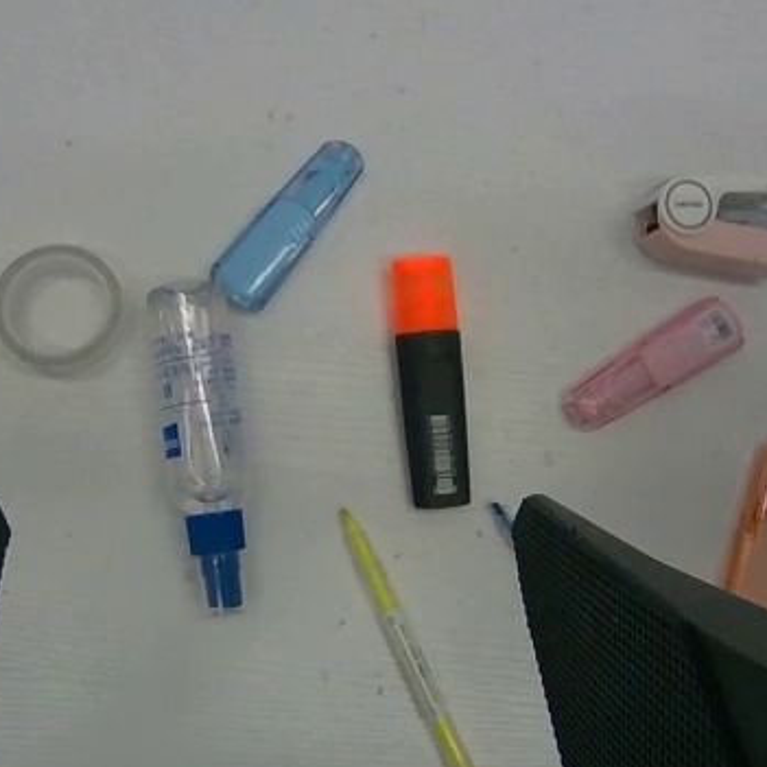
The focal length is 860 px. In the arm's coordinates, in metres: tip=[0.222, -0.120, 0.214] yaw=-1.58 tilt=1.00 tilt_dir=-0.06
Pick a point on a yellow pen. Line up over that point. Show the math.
Yellow pen: pixel (405, 650)
Going straight down, the gripper lands at: (233, 560)
Offset right in the picture ≈ 0.070 m
Offset up in the picture ≈ -0.036 m
Picture right, in the arm's axes = (cos(yaw), sin(yaw)) = (cos(-1.58), sin(-1.58)) = (-0.009, -1.000)
Picture up, in the arm's axes = (-sin(yaw), cos(yaw)) = (1.000, -0.009)
Move = offset right · picture right + offset up · picture up = 0.070 · (-0.009, -1.000) + (-0.036) · (1.000, -0.009) = (-0.037, -0.070) m
New position = tip + move = (0.222, -0.120) + (-0.037, -0.070) = (0.185, -0.190) m
Length of the move = √((-0.037)² + (-0.070)²) = 0.079 m
Lined up before the move (within 0.02 m)? 0.079 ≥ 0.02, so no
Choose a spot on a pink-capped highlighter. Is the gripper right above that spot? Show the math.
Pink-capped highlighter: pixel (687, 344)
Going straight down, the gripper lands at: (233, 560)
Offset right in the picture ≈ 0.192 m
Offset up in the picture ≈ 0.091 m
Picture right, in the arm's axes = (cos(yaw), sin(yaw)) = (cos(-1.58), sin(-1.58)) = (-0.009, -1.000)
Picture up, in the arm's axes = (-sin(yaw), cos(yaw)) = (1.000, -0.009)
Move = offset right · picture right + offset up · picture up = 0.192 · (-0.009, -1.000) + 0.091 · (1.000, -0.009) = (0.089, -0.193) m
New position = tip + move = (0.222, -0.120) + (0.089, -0.193) = (0.311, -0.313) m
Length of the move = √(0.089² + (-0.193)²) = 0.213 m
Lined up (within 0.02 m)? 0.213 ≥ 0.02, so no
